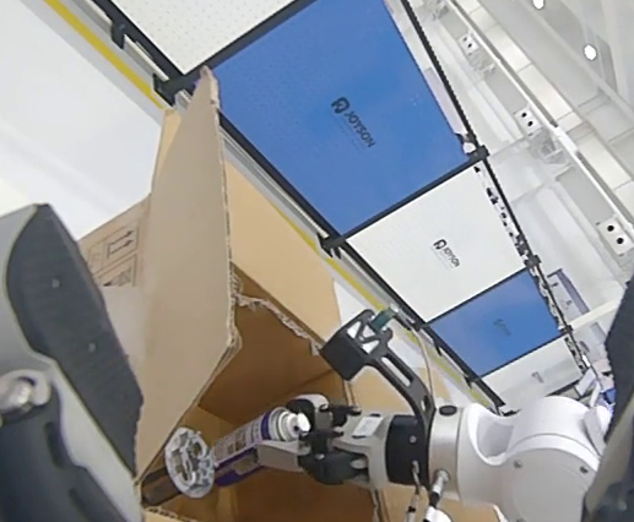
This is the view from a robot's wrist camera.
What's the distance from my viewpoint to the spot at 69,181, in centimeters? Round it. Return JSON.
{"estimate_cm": 177}
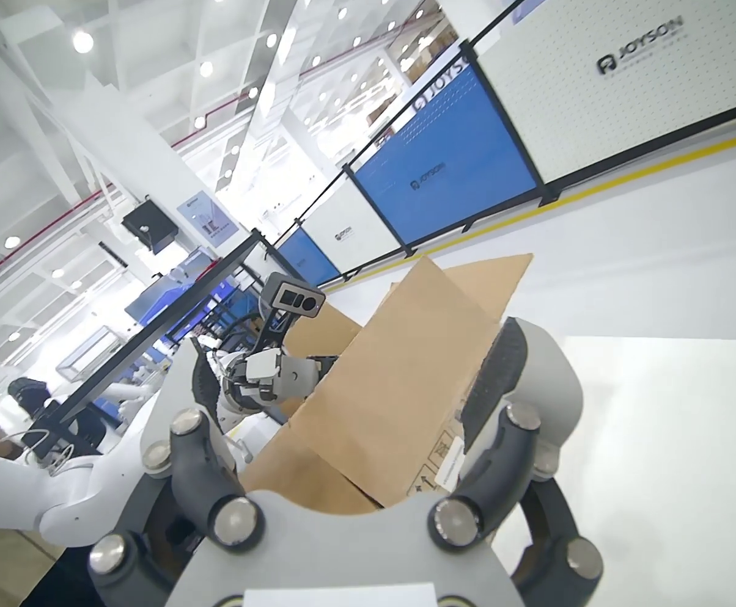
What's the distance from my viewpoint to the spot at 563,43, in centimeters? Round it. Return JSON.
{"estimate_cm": 157}
